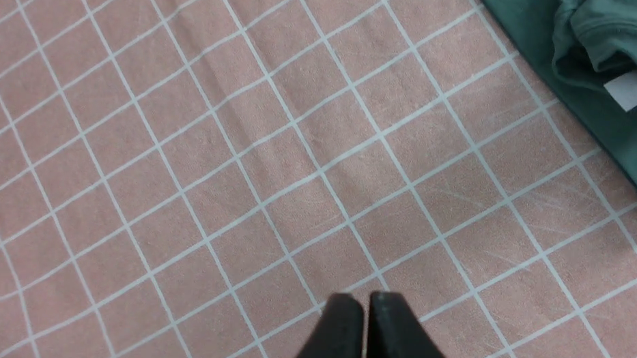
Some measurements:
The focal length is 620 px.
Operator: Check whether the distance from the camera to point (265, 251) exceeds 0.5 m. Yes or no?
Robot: no
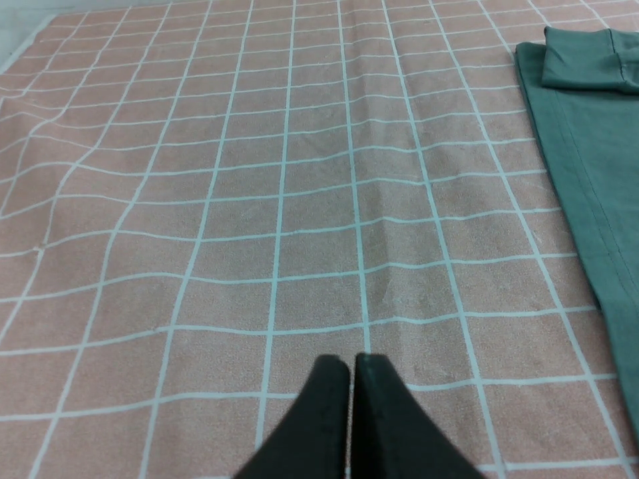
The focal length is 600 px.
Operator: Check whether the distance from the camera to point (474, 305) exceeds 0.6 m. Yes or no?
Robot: no
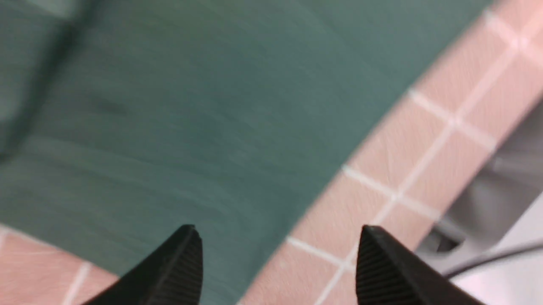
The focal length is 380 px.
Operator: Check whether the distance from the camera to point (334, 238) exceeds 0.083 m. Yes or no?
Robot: yes
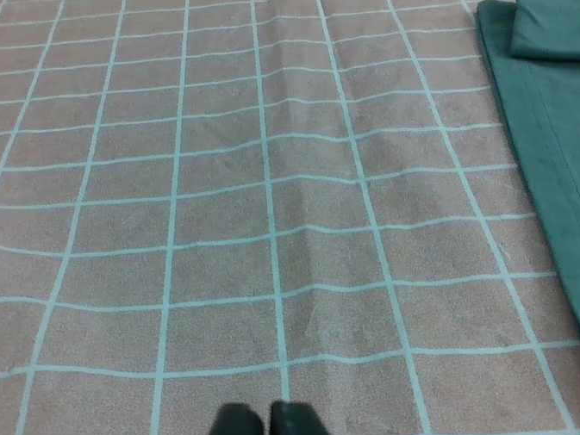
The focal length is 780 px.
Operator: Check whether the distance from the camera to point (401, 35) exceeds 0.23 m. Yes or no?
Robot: yes
